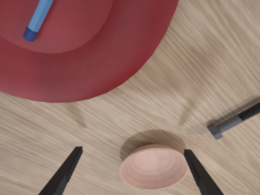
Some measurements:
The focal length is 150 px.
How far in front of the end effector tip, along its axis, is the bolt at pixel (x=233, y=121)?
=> It's 2.0 cm.
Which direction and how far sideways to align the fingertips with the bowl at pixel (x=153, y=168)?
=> About 2.9 cm right, I think.
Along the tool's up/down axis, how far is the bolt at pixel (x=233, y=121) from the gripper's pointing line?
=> Target offset 2.5 cm up.
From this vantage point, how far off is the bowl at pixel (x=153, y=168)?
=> Close to 21.1 cm.
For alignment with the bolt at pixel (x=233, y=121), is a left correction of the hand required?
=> No.
